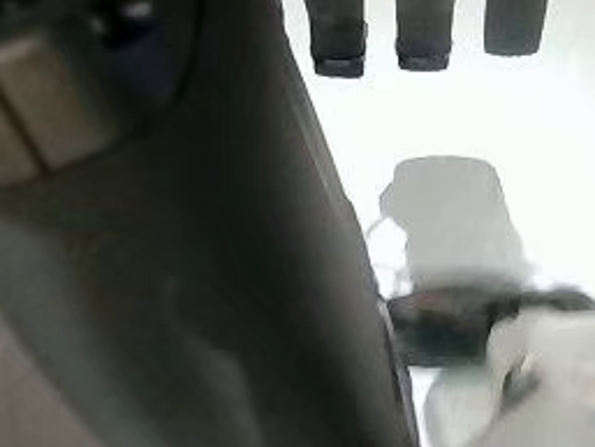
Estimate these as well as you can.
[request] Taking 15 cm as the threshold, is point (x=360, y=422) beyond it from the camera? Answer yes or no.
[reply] no
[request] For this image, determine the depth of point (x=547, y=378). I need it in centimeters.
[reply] approximately 28.9 cm
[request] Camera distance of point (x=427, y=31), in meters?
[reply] approximately 0.165 m
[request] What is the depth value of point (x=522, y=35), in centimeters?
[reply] approximately 15.2 cm
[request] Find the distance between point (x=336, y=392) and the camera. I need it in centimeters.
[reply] approximately 7.8 cm
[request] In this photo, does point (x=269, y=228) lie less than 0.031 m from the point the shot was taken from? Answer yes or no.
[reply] no
